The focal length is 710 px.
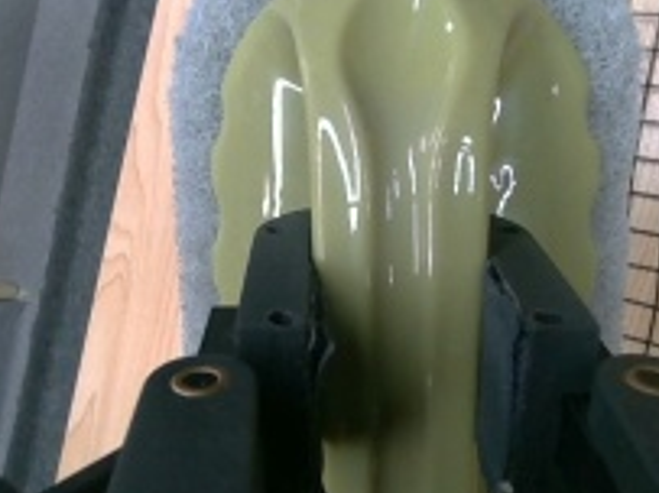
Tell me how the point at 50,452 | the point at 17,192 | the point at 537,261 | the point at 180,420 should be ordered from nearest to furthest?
the point at 180,420 < the point at 537,261 < the point at 50,452 < the point at 17,192

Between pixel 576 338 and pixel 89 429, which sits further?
pixel 89 429

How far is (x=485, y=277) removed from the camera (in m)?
0.088

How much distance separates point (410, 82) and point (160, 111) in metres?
0.321

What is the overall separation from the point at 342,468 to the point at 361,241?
0.029 m

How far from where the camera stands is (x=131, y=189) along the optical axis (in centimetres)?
39.3

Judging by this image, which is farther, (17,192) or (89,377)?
(17,192)

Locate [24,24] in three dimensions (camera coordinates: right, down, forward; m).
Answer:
(-0.638, -0.464, 1.442)

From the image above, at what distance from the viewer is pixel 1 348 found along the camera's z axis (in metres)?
1.333

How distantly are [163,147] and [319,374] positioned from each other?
32.2 cm

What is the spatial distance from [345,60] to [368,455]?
1.96 inches

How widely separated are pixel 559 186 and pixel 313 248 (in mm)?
43

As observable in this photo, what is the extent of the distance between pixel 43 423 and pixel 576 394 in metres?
1.384

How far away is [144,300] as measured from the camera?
15.02 inches

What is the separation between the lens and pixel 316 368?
0.264 feet

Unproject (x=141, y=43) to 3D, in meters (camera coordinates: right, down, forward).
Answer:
(-0.337, -0.363, 1.243)

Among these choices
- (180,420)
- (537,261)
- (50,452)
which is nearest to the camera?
(180,420)

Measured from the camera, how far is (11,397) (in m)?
1.333

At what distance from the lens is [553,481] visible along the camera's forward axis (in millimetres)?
82

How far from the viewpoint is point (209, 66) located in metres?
0.120

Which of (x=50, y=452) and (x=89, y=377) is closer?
(x=89, y=377)

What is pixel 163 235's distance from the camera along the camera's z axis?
377mm

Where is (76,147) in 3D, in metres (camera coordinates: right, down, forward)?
(-0.480, -0.188, 1.320)
